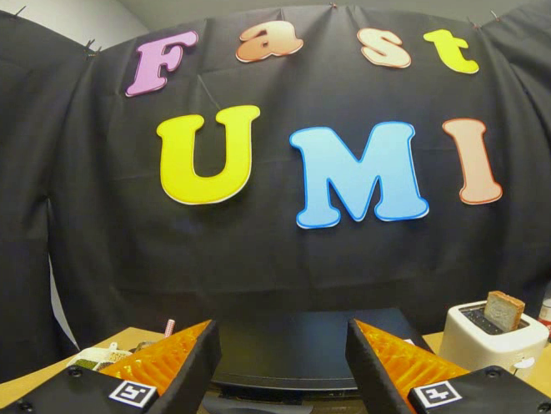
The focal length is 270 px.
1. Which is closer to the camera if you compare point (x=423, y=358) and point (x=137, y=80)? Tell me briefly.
Going with point (x=423, y=358).
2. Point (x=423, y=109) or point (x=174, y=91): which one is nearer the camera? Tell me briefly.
point (x=423, y=109)
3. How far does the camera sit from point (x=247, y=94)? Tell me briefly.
About 70.2 centimetres from the camera.
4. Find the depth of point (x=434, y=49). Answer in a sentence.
It's about 64.6 centimetres away.
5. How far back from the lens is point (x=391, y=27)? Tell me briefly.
Roughly 68.2 centimetres from the viewpoint.
